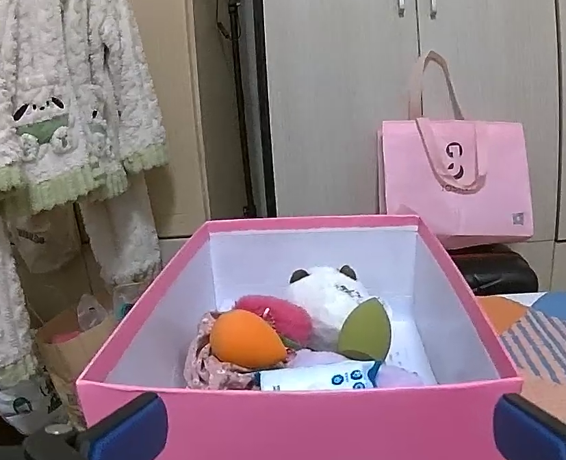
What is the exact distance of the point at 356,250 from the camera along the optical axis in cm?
47.0

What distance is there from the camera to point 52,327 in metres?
1.118

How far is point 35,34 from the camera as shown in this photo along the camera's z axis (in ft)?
2.648

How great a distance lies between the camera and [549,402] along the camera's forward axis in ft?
1.115

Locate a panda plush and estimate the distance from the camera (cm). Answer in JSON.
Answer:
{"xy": [330, 295], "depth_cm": 41.4}

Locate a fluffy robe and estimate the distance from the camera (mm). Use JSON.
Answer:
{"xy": [39, 96], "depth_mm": 817}

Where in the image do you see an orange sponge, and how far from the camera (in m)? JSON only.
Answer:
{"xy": [246, 341], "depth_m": 0.340}

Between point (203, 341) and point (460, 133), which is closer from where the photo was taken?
point (203, 341)

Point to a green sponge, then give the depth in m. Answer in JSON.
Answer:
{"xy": [364, 329], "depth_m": 0.373}

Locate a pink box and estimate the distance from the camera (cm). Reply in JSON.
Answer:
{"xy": [313, 459], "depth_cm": 20.5}

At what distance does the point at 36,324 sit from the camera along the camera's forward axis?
130.6cm

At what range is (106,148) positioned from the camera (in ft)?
3.417

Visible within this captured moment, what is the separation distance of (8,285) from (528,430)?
90.7 centimetres

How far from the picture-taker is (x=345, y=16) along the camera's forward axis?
105.2 cm

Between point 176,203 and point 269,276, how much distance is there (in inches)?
33.69

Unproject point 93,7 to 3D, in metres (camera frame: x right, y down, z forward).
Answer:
(-0.414, -0.486, 0.981)

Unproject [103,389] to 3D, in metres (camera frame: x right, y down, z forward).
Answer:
(-0.082, 0.070, 0.213)

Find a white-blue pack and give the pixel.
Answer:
(319, 380)

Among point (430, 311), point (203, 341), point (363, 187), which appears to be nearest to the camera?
point (203, 341)

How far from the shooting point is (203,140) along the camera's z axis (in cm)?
125.0

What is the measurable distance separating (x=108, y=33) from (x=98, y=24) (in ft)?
0.105

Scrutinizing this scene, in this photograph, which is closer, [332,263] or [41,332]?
[332,263]

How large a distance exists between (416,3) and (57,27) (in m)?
0.749
